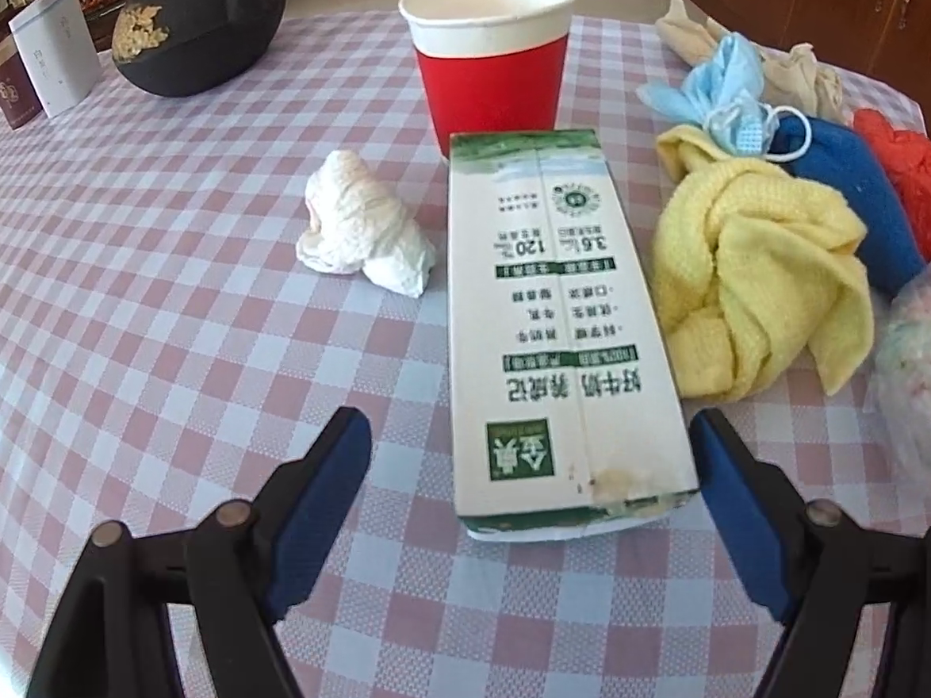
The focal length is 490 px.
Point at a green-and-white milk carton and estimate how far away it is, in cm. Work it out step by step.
Pixel: (562, 317)
Edges: (448, 339), (658, 330)
Size in pixels = sqrt((658 - 448)**2 + (339 - 330)**2) = 210 px
Physical size ~ 5.1 cm
Depth = focal length * physical size / size in pixels = 490 * 5.1 / 210 = 11.9 cm
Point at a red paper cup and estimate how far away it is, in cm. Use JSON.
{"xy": [491, 55], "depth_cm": 15.3}
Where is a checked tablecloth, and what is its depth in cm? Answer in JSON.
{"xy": [126, 301], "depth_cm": 16.3}
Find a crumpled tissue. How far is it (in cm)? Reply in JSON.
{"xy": [360, 226], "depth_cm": 15.0}
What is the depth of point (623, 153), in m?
0.22
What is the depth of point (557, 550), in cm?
11.6
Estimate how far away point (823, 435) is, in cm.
13.4
